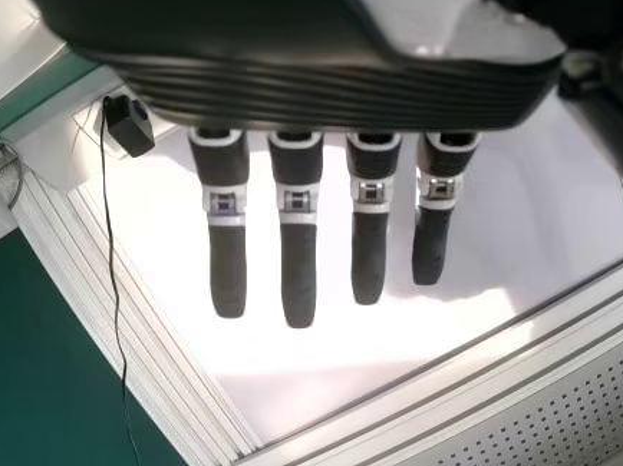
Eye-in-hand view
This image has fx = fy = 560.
What's the 3D distance the surface at (151, 287) to the surface at (379, 382)?
A) 13.4 inches
B) 7.7 inches
-> A) 13.4 inches
Tell me how far into the scene the surface at (513, 244) sits, measured from the camera.
A) 28.9 inches
B) 42.1 inches
-> A) 28.9 inches
What's the depth of the surface at (76, 311) in this frame?
A) 18.8 inches
B) 12.8 inches
C) 27.5 inches
-> C) 27.5 inches
What's nearer the camera in this picture, the surface at (593, 277) or the surface at (40, 113)?
A) the surface at (593, 277)
B) the surface at (40, 113)
-> B) the surface at (40, 113)
Give me the range from the camera to the surface at (151, 287).
A) 19.1 inches
B) 27.6 inches
C) 13.2 inches
-> B) 27.6 inches
Looking at this photo, what's the depth of the surface at (556, 301)?
A) 69.1 inches
B) 45.6 inches
C) 104.9 inches
D) 30.0 inches
-> D) 30.0 inches
